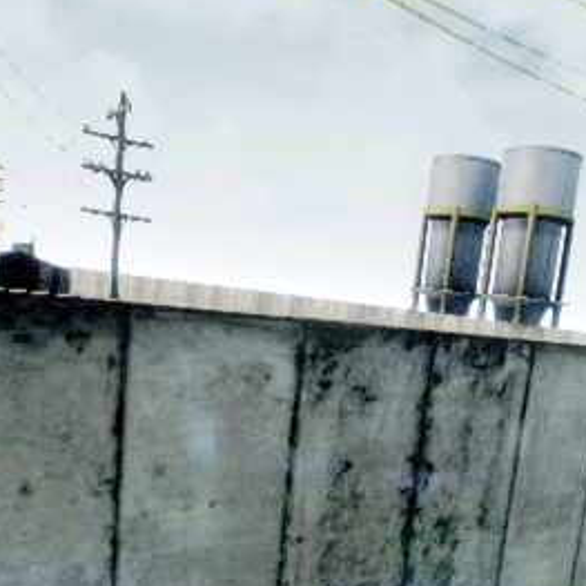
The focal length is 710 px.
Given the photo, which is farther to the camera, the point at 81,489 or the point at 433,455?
the point at 433,455

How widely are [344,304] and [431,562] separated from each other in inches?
1350

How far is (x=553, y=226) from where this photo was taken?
123ft

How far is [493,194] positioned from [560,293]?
746cm

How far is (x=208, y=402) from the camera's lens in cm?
465

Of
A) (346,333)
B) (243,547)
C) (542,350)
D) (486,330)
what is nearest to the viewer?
(243,547)

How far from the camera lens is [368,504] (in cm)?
538

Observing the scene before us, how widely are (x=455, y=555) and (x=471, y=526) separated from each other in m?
0.30

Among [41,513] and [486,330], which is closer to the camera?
[41,513]

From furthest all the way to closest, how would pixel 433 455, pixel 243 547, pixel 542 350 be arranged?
pixel 542 350 → pixel 433 455 → pixel 243 547

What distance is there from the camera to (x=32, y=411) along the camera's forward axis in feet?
13.5

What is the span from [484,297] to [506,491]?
3356 centimetres

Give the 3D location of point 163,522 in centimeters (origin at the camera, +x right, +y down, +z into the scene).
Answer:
(-82, 148, 452)

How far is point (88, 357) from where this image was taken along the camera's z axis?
4.26 m

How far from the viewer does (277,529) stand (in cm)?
496

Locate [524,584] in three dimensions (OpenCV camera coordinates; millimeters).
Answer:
(2303, 2880, 6478)

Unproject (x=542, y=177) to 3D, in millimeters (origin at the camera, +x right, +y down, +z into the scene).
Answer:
(12900, -5777, 37052)

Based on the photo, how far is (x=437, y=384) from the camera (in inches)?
224

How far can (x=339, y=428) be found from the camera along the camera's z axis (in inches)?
205

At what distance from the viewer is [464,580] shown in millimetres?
6016

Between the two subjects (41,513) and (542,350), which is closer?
(41,513)

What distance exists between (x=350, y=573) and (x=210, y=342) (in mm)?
2218

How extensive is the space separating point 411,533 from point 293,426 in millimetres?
1574
